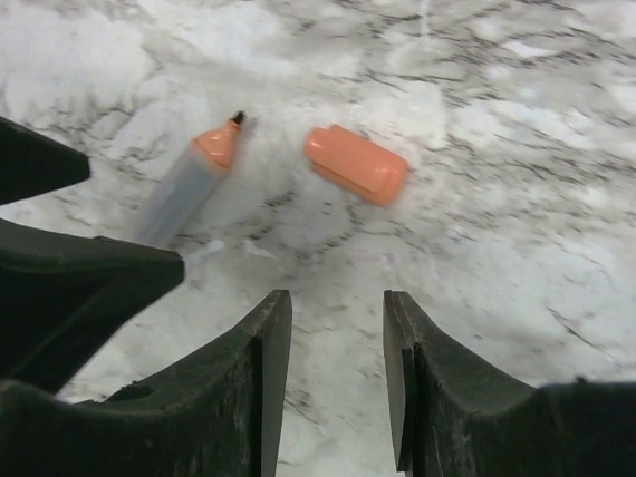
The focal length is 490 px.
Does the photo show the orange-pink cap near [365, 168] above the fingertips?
Yes.
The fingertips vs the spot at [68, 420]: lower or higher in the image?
In the image, the fingertips appear higher than the spot at [68, 420].
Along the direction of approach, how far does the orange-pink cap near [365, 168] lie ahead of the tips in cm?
Roughly 8 centimetres ahead of the tips.
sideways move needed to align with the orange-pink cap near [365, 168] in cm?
1 centimetre to the right, roughly.
